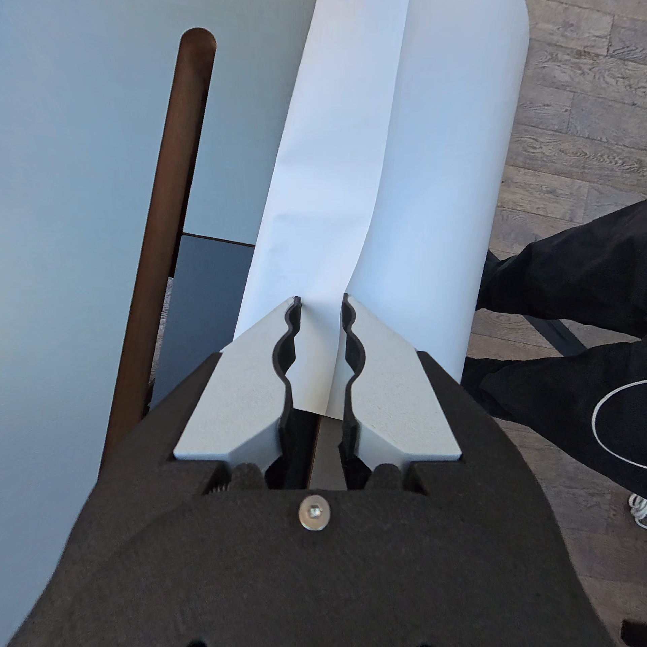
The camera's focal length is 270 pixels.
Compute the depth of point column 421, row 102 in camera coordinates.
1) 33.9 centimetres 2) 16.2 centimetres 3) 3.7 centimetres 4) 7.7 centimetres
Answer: 2) 16.2 centimetres
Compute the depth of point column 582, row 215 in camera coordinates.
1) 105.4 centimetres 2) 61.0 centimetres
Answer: 1) 105.4 centimetres
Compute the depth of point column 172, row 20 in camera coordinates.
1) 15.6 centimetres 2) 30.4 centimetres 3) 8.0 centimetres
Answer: 1) 15.6 centimetres
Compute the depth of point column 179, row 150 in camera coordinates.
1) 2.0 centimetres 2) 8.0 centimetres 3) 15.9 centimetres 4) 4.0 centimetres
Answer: 3) 15.9 centimetres
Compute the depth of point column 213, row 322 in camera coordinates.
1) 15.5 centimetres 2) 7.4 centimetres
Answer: 1) 15.5 centimetres
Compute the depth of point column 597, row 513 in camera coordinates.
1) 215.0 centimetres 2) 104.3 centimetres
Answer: 2) 104.3 centimetres
